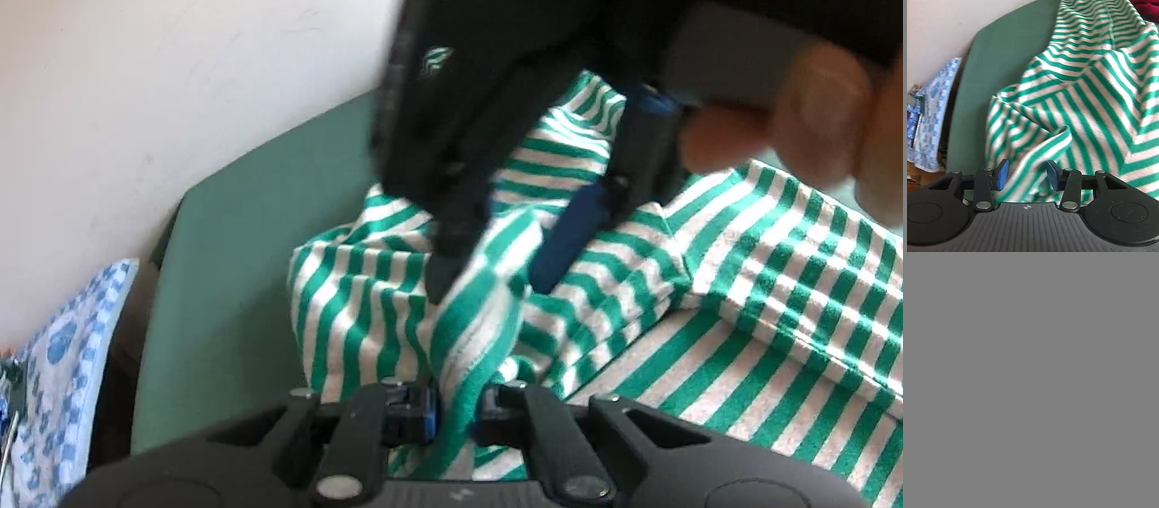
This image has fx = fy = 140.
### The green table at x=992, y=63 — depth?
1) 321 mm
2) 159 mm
1

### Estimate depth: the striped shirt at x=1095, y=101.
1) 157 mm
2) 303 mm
1

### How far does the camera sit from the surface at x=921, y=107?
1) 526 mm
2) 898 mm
1

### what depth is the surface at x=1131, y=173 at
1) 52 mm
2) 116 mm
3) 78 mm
2

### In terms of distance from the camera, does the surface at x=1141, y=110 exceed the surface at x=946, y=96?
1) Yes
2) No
2

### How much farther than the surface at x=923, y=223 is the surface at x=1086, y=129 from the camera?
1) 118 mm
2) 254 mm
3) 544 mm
1

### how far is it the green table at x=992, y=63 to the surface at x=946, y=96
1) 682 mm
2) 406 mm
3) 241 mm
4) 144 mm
3

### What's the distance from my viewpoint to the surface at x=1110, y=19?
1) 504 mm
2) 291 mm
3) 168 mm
3

